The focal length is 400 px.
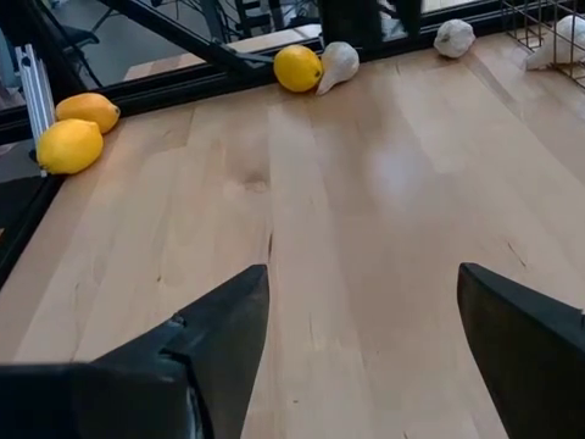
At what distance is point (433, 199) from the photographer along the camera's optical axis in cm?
29.9

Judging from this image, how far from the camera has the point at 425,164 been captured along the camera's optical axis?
1.087 ft

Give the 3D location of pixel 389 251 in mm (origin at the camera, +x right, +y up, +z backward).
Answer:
(68, -22, -273)

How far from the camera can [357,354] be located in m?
0.225

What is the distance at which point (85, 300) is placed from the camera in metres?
0.306

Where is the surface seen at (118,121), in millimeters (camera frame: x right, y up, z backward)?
(-222, 126, -527)

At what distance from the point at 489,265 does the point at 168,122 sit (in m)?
0.400

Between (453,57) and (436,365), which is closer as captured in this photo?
(436,365)

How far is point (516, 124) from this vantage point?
1.125 feet

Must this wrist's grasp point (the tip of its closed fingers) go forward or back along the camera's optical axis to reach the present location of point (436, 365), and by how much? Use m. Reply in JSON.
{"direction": "forward", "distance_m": 0.101}

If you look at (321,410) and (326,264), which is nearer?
(321,410)

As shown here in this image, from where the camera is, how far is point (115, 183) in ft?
1.373

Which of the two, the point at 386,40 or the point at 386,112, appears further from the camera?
the point at 386,40

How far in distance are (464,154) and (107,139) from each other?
1.334 ft

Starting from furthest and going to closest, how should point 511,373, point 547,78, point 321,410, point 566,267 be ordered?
point 547,78, point 566,267, point 321,410, point 511,373

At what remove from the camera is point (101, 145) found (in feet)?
1.511

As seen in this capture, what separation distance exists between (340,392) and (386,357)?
0.032 metres

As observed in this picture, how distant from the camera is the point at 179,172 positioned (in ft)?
1.332

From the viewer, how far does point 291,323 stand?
250 mm

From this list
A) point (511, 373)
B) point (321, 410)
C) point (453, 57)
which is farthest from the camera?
point (453, 57)

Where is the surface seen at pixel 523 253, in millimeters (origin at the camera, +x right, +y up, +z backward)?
(150, -22, -246)

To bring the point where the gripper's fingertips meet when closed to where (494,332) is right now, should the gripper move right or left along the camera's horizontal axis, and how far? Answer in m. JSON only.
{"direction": "right", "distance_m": 0.025}

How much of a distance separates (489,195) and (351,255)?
0.116 meters

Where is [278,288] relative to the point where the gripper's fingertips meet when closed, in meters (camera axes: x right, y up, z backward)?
(-0.028, -0.029, -0.165)

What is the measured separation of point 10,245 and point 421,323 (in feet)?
1.160

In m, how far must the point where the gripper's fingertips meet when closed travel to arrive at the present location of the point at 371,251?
0.172

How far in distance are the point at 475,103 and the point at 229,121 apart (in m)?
0.268
